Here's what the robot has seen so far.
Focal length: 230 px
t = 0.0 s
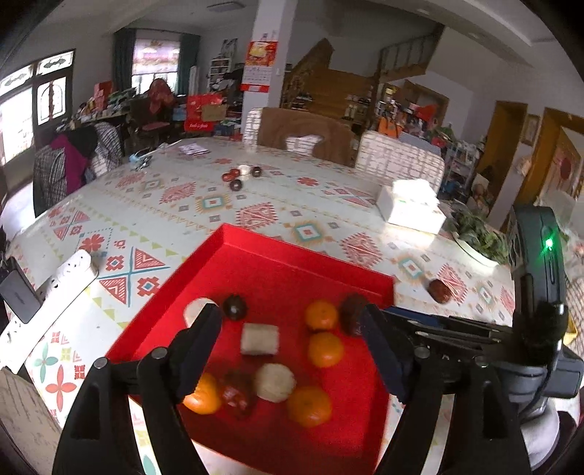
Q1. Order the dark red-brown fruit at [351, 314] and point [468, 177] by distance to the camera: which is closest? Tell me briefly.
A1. The dark red-brown fruit at [351, 314].

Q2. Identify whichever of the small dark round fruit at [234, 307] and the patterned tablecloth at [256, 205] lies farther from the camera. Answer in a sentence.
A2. The patterned tablecloth sits farther back.

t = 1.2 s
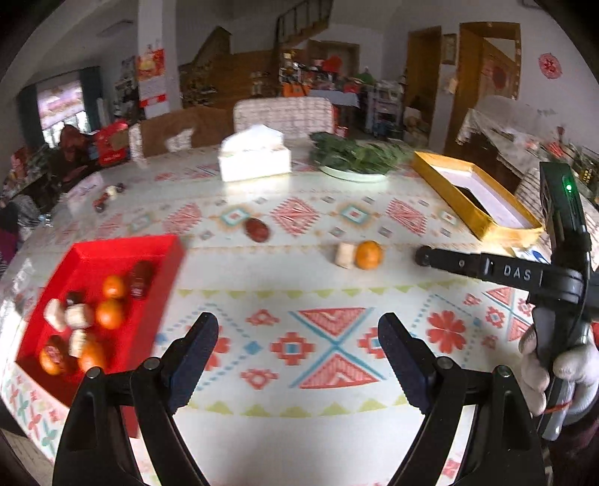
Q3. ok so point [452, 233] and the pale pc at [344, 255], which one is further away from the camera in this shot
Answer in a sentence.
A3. Point [452, 233] is the farther one.

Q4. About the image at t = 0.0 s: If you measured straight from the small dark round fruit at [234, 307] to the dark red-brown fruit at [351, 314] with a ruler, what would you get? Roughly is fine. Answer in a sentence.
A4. I get 12 centimetres.

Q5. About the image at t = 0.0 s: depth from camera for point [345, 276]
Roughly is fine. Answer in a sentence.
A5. The depth is 27 centimetres.

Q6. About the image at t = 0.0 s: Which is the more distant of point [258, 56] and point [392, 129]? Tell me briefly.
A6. Looks like point [392, 129].

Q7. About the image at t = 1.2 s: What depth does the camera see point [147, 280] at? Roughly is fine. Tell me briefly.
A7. Estimated at 22 centimetres.

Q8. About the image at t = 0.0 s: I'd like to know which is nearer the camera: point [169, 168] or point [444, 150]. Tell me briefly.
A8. Point [169, 168], it seems.

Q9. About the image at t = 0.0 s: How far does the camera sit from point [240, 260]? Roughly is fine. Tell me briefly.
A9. Somewhere near 28 centimetres.

